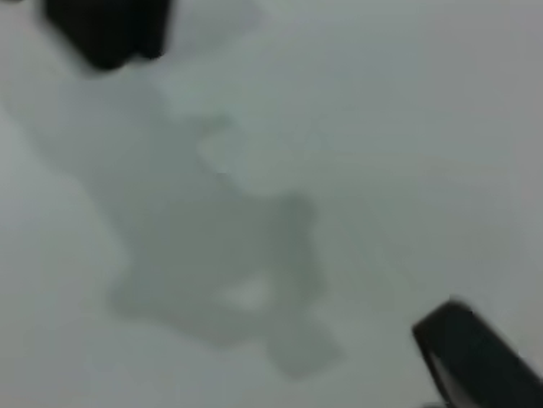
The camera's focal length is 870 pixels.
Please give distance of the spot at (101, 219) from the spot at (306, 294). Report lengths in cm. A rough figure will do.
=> approx 9 centimeters
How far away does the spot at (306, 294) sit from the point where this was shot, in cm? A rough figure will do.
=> About 35 centimeters.
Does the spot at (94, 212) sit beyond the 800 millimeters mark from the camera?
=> No.
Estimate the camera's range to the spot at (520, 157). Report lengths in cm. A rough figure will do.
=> I'd estimate 41 centimeters.
